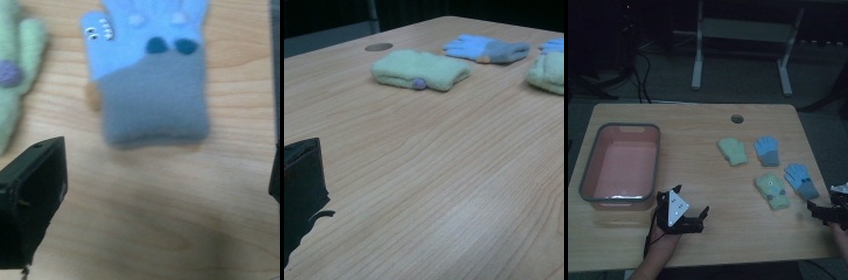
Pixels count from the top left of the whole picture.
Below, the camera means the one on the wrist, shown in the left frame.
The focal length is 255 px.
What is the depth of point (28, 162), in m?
0.072
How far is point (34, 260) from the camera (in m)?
0.115
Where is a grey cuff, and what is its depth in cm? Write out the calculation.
Position in the image: (153, 70)
Endpoints: (103, 101), (203, 95)
Span in pixels = √((203 − 103)² + (101 − 95)²) = 100 px
Actual span ≈ 5.4 cm
Distance = focal length × actual span / span in pixels = 255 × 5.4 / 100 = 13.8 cm
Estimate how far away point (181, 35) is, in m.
0.159
